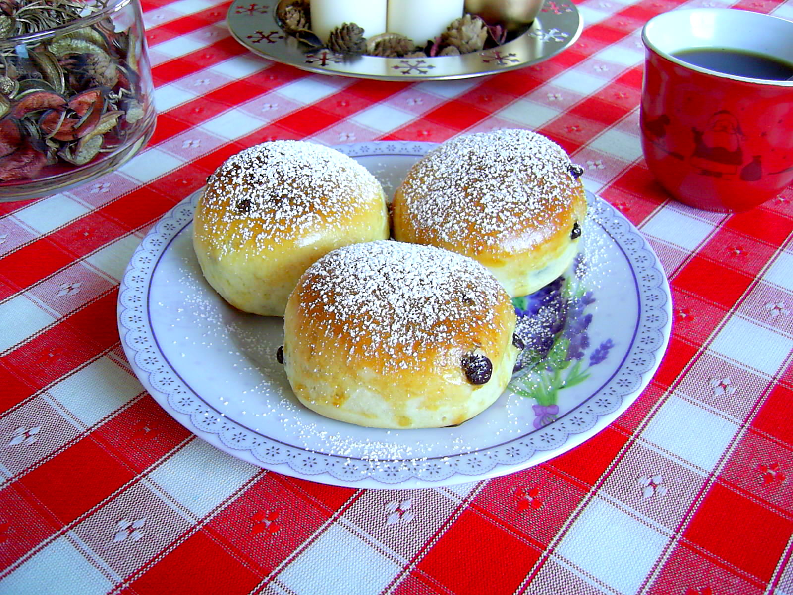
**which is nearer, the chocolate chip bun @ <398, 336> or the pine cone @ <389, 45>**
chocolate chip bun

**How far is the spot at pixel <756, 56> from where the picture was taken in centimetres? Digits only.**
44.4

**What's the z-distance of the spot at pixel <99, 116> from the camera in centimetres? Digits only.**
44.1

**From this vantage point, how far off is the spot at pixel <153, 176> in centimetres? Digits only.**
47.7

